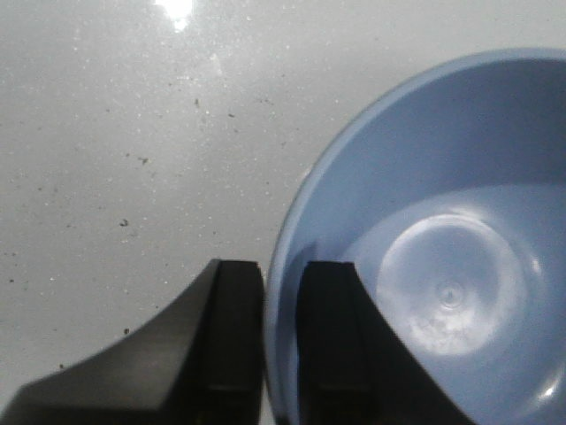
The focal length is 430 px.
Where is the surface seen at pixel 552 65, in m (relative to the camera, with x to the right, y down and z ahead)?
(0.065, -0.031, 0.106)

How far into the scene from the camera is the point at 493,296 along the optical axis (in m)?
0.15

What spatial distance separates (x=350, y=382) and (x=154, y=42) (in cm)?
13.4

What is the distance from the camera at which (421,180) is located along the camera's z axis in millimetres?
142

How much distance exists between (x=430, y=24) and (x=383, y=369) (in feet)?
0.45

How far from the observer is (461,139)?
0.13 meters

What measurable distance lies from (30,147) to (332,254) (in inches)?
4.35

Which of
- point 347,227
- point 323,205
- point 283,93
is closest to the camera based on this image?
point 323,205

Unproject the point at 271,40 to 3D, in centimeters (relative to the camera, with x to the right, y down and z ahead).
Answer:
(-0.4, -5.6, 16.1)

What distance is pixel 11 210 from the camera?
0.15m

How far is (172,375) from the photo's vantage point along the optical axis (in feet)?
0.22

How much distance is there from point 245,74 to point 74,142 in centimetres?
6.5

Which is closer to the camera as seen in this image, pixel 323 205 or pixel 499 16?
pixel 323 205

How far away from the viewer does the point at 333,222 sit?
131mm

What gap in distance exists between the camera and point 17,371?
0.14m

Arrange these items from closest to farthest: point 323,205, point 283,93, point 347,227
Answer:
point 323,205 < point 347,227 < point 283,93

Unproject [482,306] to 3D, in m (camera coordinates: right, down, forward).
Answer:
(0.069, 0.040, 0.153)

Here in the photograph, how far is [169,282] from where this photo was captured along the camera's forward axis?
151 mm

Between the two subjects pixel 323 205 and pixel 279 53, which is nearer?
pixel 323 205

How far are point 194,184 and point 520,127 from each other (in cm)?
10.6

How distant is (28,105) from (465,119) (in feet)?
0.47

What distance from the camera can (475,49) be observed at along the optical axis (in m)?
0.17

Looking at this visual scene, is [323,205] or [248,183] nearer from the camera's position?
[323,205]
